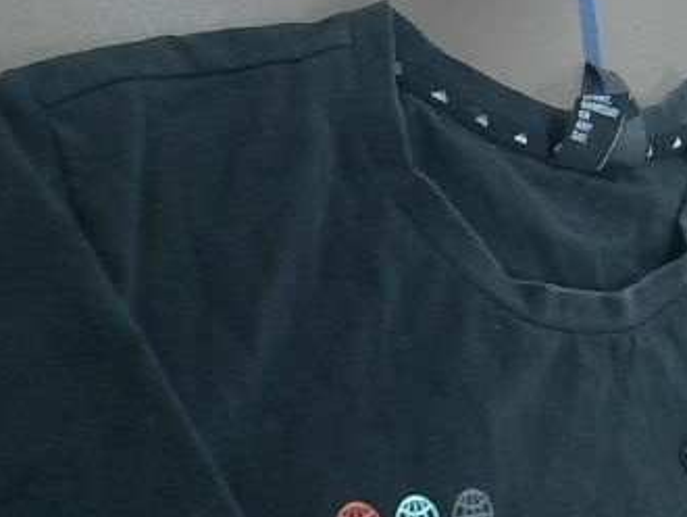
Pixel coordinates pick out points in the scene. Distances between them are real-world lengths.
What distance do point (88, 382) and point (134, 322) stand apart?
0.02 metres

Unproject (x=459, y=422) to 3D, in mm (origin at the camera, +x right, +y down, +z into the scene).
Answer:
(39, 56, 328)

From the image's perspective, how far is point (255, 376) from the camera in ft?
0.94

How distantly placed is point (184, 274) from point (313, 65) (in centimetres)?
9.0

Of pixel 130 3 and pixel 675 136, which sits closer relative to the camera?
pixel 130 3

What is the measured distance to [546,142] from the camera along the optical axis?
15.44 inches

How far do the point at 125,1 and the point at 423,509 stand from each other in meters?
0.19

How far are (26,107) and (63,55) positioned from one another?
24mm

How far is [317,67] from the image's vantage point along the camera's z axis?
0.33 metres

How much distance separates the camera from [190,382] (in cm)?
27.3

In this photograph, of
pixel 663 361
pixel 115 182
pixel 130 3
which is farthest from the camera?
pixel 663 361

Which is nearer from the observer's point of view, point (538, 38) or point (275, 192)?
point (275, 192)

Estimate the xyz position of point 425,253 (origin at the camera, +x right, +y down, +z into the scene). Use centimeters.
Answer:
(2.8, -0.2, 33.8)

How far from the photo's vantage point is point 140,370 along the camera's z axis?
25.4 centimetres

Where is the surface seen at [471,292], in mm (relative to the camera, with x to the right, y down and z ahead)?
(45, 12, 344)

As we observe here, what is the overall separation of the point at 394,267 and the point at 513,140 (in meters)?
0.09

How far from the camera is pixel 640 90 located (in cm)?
44.5

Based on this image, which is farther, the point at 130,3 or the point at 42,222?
the point at 130,3

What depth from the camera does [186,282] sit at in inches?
11.17

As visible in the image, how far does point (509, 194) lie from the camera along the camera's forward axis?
1.216 feet

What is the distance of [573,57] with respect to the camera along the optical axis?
42.3 centimetres

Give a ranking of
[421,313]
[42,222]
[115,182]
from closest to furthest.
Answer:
[42,222] < [115,182] < [421,313]

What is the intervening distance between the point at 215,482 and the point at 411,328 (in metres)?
0.10
